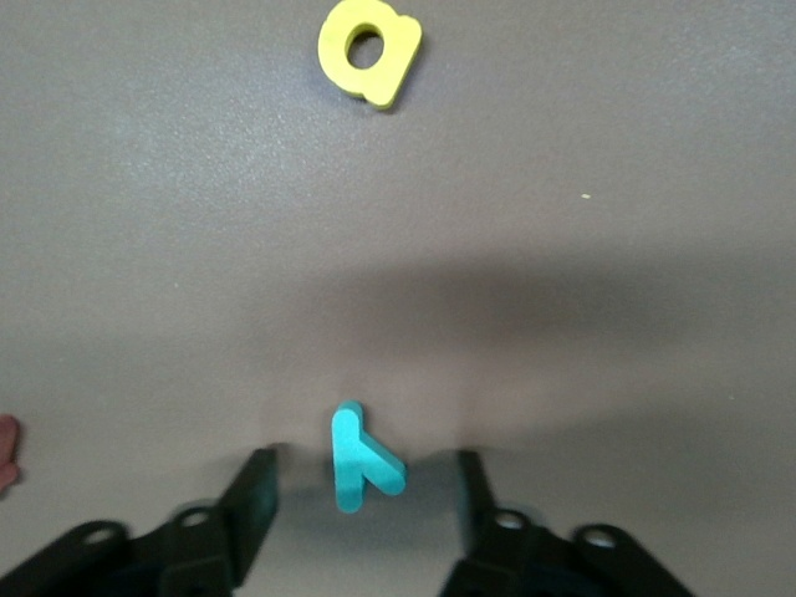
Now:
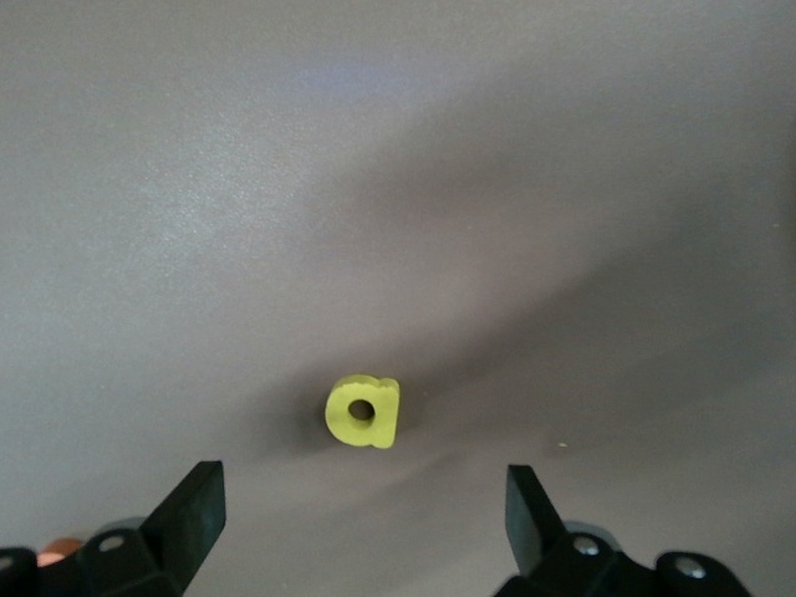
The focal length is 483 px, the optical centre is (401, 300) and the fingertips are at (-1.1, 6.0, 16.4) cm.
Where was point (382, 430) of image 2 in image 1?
[383, 78]
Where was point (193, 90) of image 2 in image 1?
out of view
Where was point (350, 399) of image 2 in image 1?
[357, 20]
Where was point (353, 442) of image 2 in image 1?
[341, 82]
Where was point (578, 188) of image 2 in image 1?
out of view
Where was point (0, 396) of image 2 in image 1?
out of view
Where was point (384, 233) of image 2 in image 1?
out of view
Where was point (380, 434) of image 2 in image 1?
[378, 83]
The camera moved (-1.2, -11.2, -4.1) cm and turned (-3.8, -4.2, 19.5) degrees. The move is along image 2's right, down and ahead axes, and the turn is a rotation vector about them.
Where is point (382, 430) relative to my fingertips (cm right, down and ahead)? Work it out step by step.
Match in image 1: (383, 78)
Lens distortion: small
With the camera's turn undone = (383, 78) rotated by (3.8, 4.2, -19.5) degrees = (337, 53)
Parallax in y = 53 - 430 = -377 px
Pixels from centre = 53 - 300 = -247 px
Depth = (focal length * move down - pixels from centre * move ahead) / parallax = (483 * (-11.2) - (-247) * (-4.1)) / (-377) = (-5409.6 - 1012.7) / (-377) = -6422.3 / (-377) = 17.0 cm
Right of the camera = (x - centre x) * depth / focal length = (382 - 401) * 17.0 / 483 = -0.7 cm
Down from the camera = (y - centre y) * depth / focal length = (430 - 300) * 17.0 / 483 = 4.6 cm
From the fingertips = (right, down, depth) - fingertips = (-0.7, 4.6, 17.0) - (-1.1, 6.0, 16.4) = (0.4, -1.4, 0.6) cm
Between the fingers? maybe
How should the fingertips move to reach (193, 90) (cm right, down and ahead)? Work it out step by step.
Match in image 1: out of view, so can't triangulate
Depth: about 15.1 cm
Right of the camera: about -6.6 cm
Down from the camera: about -6.7 cm
From the fingertips = (right, down, depth) - fingertips = (-6.6, -6.7, 15.1) - (-1.1, 6.0, 16.4) = (-5.5, -12.7, -1.3) cm
Between the fingers? no
